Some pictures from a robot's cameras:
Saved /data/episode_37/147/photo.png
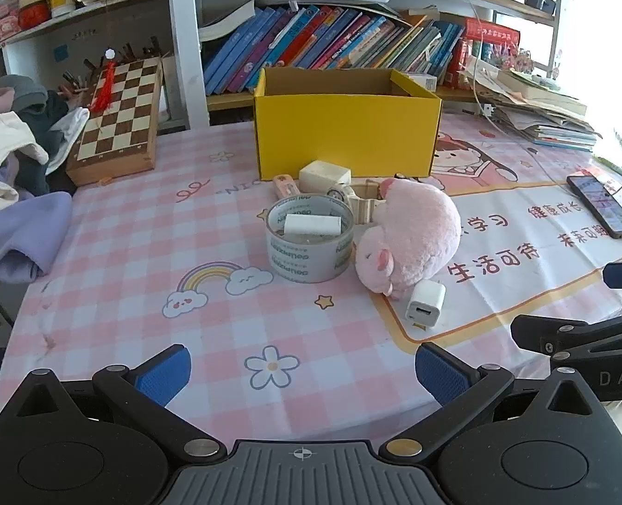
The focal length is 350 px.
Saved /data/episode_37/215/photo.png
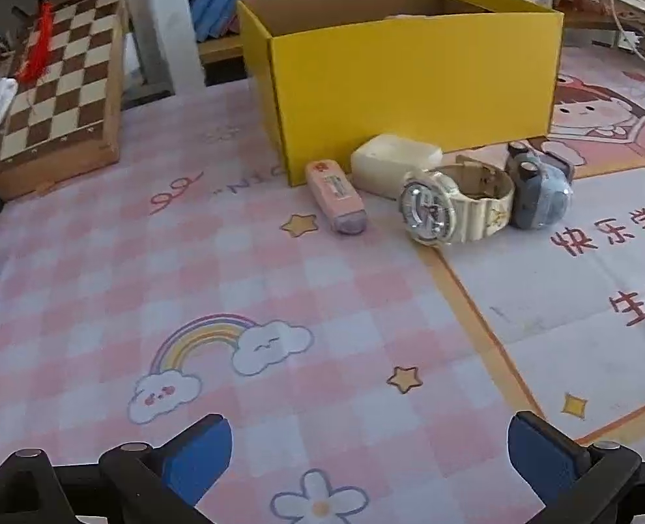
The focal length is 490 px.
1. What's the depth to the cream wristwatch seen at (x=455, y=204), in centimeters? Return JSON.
{"value_cm": 26.4}
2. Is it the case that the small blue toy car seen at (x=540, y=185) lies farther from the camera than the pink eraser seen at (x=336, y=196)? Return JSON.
{"value": false}
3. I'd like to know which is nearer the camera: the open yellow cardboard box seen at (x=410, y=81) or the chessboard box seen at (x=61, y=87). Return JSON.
{"value": "open yellow cardboard box"}
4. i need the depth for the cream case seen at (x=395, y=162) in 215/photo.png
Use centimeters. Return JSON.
{"value_cm": 32.2}
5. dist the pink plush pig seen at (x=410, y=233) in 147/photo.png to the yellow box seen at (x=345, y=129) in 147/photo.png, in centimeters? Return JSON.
{"value_cm": 19.7}
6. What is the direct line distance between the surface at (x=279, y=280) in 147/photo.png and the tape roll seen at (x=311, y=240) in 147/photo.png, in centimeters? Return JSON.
{"value_cm": 4.6}
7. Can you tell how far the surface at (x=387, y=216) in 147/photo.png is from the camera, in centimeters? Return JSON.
{"value_cm": 28.3}
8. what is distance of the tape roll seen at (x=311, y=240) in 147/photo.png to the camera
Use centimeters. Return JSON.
{"value_cm": 30.4}
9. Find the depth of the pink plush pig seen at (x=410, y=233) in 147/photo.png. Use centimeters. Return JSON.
{"value_cm": 26.6}
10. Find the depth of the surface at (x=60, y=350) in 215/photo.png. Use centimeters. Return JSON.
{"value_cm": 26.6}
